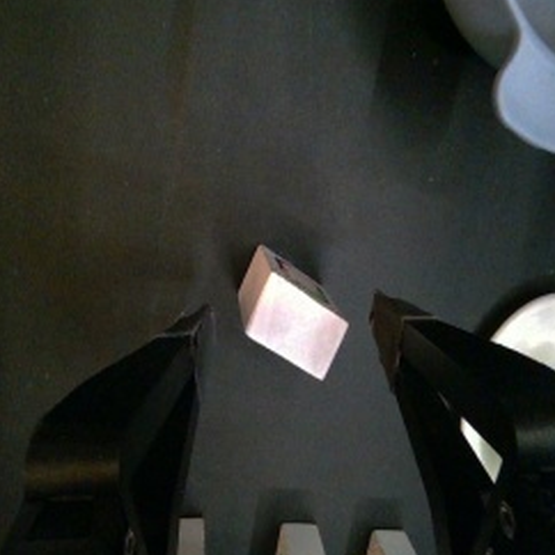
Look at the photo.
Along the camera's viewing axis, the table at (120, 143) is 6 inches out.
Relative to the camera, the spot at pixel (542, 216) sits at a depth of 8 inches.
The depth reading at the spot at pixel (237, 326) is 7 inches.
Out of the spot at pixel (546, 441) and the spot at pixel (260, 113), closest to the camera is the spot at pixel (546, 441).
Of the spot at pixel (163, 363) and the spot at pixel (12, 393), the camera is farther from the spot at pixel (12, 393).
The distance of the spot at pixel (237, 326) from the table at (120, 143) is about 3 inches.
